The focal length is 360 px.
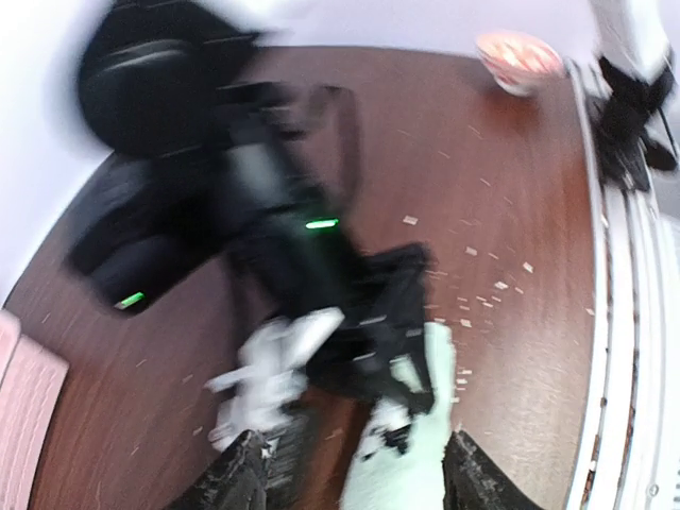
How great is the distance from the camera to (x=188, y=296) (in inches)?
12.62

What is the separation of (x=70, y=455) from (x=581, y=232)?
21.58 inches

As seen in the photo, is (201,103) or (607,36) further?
(607,36)

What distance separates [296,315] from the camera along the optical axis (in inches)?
6.63

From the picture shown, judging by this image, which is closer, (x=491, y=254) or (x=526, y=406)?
(x=526, y=406)

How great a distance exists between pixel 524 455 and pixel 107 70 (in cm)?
30.2

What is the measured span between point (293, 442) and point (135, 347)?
0.808 feet

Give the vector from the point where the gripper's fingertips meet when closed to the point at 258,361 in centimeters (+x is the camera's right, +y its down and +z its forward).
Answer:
(-4.0, -1.1, 5.6)

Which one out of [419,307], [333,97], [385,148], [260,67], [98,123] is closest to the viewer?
[98,123]

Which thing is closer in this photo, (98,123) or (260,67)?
(98,123)

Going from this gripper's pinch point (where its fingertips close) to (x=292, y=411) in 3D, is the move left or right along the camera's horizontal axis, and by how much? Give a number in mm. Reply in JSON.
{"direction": "left", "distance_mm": 24}

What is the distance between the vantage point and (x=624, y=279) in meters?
0.262

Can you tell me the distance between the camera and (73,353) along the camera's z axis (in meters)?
0.305

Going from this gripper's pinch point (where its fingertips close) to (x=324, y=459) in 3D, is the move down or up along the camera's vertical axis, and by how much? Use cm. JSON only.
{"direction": "down", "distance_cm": 8.6}

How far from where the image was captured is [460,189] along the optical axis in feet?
1.120

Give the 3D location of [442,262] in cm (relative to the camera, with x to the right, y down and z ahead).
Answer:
(8.1, -0.2, 30.1)

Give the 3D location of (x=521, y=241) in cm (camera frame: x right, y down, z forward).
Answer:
(15.7, -2.2, 30.1)

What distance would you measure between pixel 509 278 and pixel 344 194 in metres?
0.179

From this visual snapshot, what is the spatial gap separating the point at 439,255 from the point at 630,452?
0.769 ft

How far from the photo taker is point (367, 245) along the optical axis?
1.055ft

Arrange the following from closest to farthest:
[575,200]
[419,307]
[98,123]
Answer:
[98,123]
[419,307]
[575,200]

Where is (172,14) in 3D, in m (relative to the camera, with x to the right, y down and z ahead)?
(-0.050, -0.071, 0.075)

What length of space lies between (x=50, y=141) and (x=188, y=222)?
0.504 m

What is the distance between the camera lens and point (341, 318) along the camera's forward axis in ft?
0.523

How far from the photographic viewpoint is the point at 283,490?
127 millimetres

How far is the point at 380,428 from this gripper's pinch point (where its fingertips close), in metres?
0.113

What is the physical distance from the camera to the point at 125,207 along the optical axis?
0.429ft
